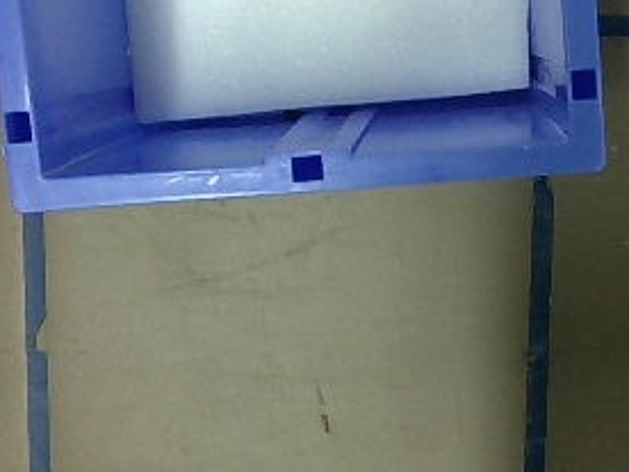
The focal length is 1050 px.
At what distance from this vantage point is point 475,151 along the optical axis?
1.156 feet

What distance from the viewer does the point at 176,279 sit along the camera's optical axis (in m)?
0.521

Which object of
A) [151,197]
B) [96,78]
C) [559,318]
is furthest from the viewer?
[559,318]

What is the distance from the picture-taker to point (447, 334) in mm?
510

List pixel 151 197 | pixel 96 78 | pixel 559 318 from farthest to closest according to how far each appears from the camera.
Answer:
pixel 559 318 > pixel 96 78 > pixel 151 197

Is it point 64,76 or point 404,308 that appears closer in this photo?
point 64,76

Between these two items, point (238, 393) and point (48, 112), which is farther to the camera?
point (238, 393)

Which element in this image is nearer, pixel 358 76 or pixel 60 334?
pixel 358 76

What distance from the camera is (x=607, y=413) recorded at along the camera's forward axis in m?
0.509

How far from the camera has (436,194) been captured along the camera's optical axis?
0.495 meters

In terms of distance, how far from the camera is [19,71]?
365 millimetres

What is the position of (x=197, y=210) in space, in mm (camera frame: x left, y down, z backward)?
(55, -12, -511)

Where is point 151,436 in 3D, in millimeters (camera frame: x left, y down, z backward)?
(78, 97, -541)

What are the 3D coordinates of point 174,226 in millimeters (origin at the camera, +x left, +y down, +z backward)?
(66, -5, -515)

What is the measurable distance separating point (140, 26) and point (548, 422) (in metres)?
0.267

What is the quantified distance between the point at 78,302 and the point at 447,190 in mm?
185

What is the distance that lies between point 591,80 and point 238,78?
0.558 feet

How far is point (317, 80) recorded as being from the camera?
1.478 feet

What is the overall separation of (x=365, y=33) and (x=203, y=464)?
0.232 m

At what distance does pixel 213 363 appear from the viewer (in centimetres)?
52.8

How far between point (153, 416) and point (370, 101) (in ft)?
0.646

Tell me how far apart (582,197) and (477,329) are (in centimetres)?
8.2

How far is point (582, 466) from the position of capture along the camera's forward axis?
517 mm
